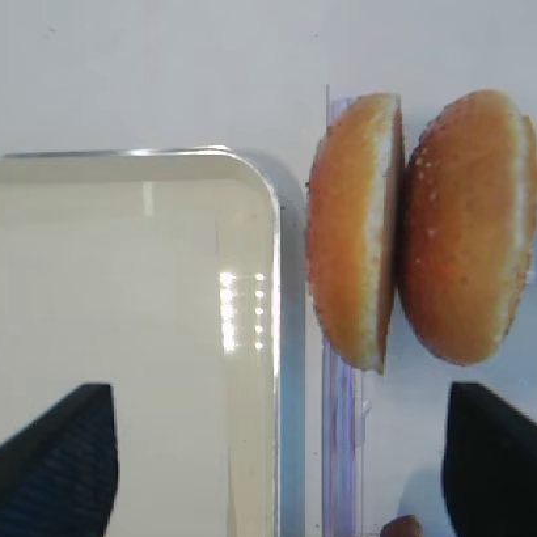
(1) What length does the speckled bun at 468,225 have? Answer in inches. Roughly is fine. Say it as you would aloud.
Solution: Three inches.
